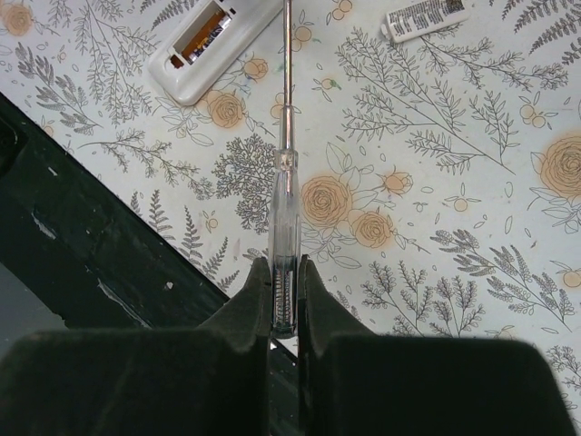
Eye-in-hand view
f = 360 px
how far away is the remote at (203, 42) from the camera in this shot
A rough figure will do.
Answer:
approximately 26 cm
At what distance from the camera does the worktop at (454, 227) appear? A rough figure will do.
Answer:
approximately 25 cm
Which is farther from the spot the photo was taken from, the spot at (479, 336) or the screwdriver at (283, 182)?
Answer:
the spot at (479, 336)
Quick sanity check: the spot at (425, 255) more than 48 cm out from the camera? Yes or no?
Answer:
no
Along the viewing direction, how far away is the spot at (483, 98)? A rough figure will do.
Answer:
approximately 25 cm
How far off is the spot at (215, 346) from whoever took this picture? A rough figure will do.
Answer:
approximately 4 cm
